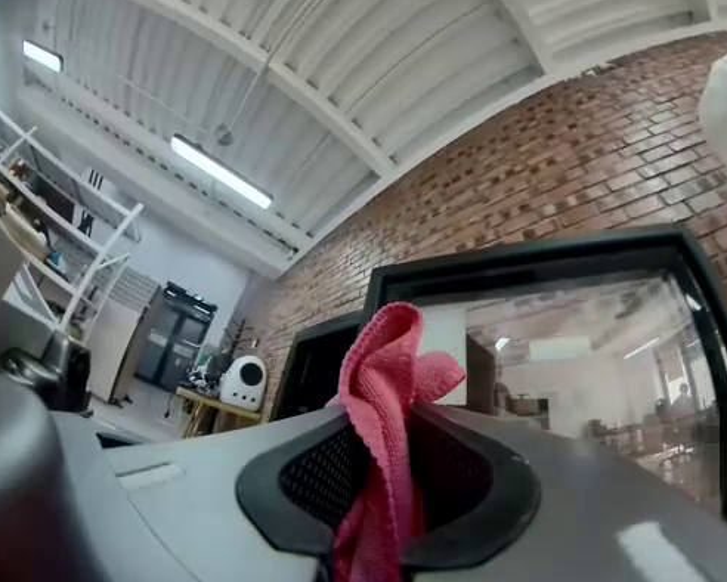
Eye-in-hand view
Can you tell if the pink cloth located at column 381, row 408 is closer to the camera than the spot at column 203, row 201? Yes.
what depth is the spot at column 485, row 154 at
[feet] About 3.0 ft.
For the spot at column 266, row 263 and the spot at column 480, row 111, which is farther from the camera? It would be the spot at column 266, row 263.
